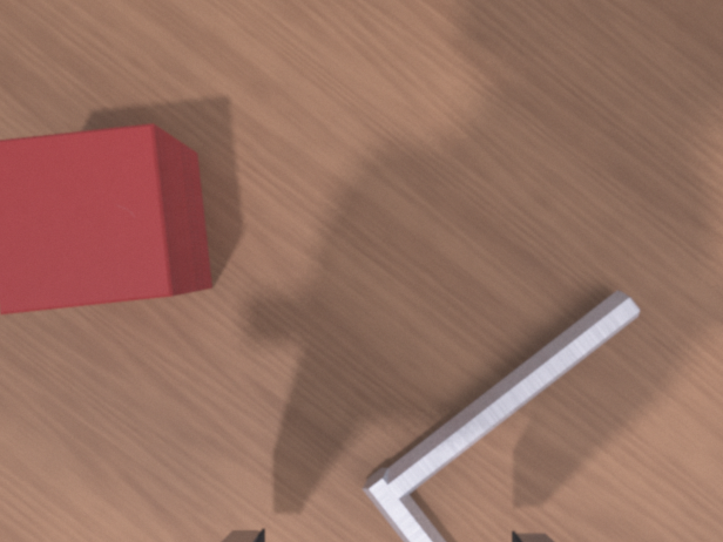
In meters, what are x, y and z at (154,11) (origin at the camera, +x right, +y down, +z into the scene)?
(-0.057, -0.072, 0.167)

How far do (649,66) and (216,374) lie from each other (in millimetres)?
148

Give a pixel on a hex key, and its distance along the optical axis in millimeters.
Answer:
(486, 417), 162 millimeters

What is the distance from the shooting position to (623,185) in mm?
169

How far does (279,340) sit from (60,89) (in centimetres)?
9.3

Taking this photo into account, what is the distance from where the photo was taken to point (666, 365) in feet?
0.557

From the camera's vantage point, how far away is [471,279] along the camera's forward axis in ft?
0.554

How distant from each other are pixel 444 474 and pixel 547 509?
3.1 cm

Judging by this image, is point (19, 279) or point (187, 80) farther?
point (187, 80)

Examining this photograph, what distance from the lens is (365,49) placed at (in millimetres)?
167

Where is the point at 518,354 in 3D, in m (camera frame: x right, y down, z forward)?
(0.044, 0.023, 0.169)

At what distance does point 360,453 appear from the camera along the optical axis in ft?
0.556

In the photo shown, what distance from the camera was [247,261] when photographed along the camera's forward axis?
16.8 centimetres

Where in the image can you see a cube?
(95, 218)

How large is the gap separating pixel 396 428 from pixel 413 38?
10.9 cm

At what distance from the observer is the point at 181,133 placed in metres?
0.167

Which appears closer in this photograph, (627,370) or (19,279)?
(19,279)

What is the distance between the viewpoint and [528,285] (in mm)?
169
